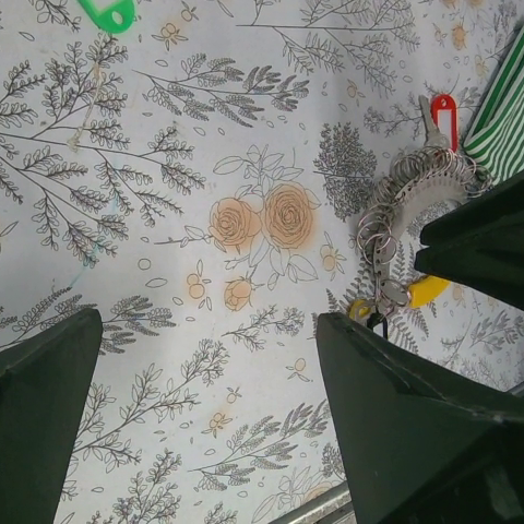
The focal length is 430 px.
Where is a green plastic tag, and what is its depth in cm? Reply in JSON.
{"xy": [114, 19], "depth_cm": 19.2}
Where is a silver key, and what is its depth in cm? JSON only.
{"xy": [437, 139], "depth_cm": 32.9}
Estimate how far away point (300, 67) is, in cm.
25.4
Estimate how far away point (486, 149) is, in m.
0.343
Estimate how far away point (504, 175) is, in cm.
36.9
